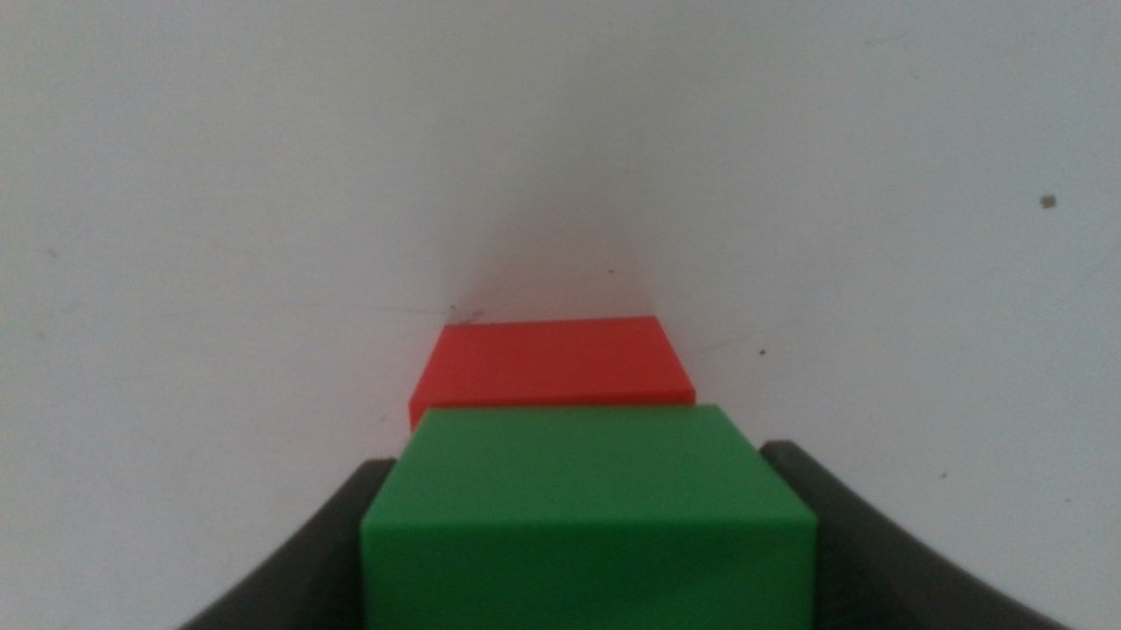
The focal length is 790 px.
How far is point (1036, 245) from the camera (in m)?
0.170
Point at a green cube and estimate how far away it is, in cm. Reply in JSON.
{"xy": [566, 517], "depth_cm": 9.1}
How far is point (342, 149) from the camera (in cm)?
16.3
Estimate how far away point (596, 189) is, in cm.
16.6
